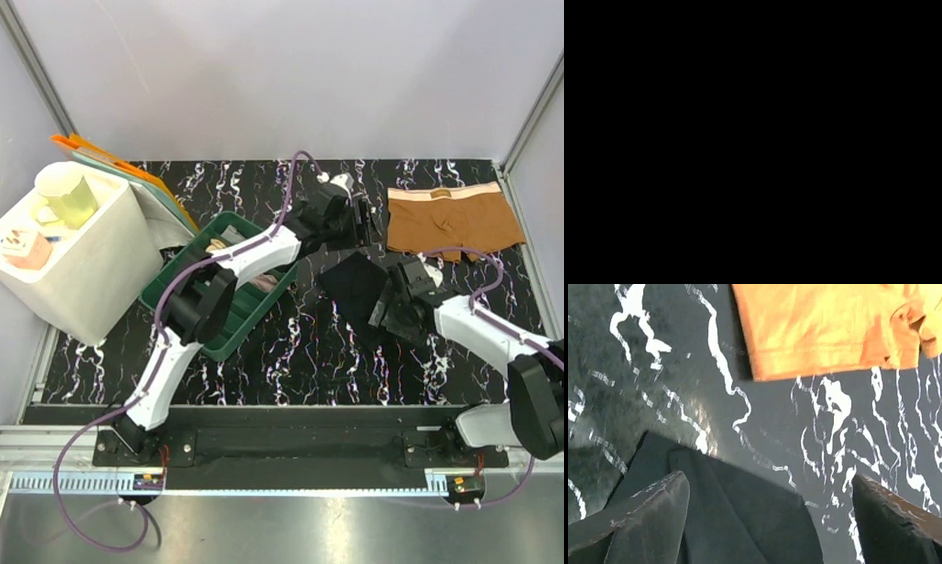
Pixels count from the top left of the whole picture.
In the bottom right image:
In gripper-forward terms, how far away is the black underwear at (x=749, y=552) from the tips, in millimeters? 14
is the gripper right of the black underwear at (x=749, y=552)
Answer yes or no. Yes
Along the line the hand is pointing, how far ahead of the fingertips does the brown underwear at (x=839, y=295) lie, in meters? 0.176
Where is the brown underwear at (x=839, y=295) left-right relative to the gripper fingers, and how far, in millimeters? 49 right
